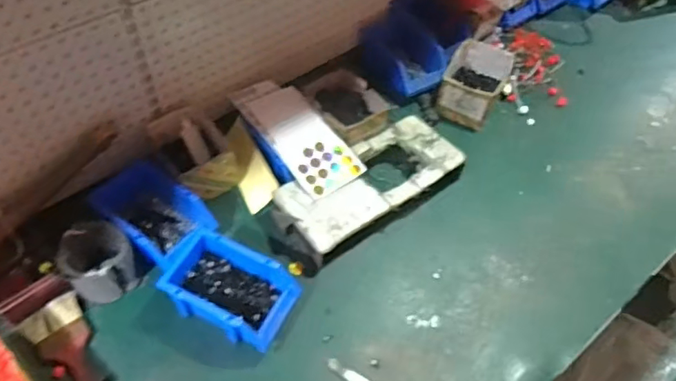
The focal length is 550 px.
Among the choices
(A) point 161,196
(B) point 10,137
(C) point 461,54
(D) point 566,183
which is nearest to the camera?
(B) point 10,137

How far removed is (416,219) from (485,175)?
0.603ft

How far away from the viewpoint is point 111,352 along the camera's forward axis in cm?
81.3

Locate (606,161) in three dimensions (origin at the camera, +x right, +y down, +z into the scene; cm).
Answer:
(53.7, -5.7, 109.4)

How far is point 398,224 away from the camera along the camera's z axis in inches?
38.26

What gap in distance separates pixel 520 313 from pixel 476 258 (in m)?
0.12

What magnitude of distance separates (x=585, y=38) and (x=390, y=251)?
81.4 centimetres

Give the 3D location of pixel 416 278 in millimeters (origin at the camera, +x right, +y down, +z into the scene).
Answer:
(131, 146, 906)

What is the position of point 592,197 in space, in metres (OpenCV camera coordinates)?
(0.472, 0.013, 1.016)

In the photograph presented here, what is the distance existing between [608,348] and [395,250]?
91.8 centimetres

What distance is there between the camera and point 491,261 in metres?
0.93

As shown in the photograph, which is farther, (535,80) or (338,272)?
(535,80)

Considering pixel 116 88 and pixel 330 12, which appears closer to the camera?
pixel 116 88

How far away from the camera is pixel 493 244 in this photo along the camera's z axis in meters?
0.95

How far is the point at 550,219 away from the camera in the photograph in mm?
981

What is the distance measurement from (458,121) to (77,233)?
74.1 centimetres

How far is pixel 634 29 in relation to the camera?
1.38m

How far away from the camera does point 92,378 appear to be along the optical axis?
0.79 meters

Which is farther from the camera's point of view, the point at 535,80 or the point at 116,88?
the point at 535,80

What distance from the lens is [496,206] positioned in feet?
3.31

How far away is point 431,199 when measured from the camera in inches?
39.73

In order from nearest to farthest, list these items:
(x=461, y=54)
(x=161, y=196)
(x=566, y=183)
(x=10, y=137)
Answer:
(x=10, y=137) → (x=161, y=196) → (x=566, y=183) → (x=461, y=54)

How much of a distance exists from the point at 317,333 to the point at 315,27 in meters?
0.61
